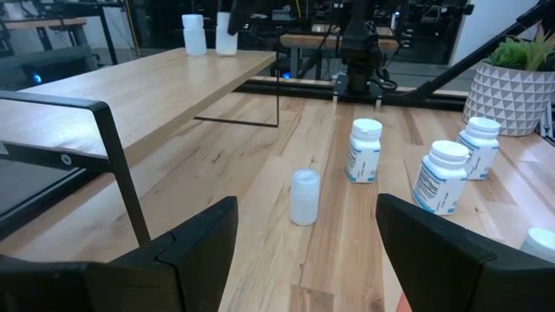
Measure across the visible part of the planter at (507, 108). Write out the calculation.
Physical size ≈ 12.5 cm
Endpoints: (504, 135), (513, 69)
Apparent size = √((513 - 504)² + (135 - 69)²) = 67 px
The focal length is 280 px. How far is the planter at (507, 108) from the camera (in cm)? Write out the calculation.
Distance from the camera = focal length · physical size / apparent size = 280 · 12.5 / 67 = 52.2 cm
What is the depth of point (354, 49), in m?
0.646
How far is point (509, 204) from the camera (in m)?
0.368
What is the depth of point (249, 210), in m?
0.357
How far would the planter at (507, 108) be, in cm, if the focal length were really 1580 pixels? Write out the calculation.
Distance from the camera = focal length · physical size / apparent size = 1580 · 12.5 / 67 = 294.8 cm
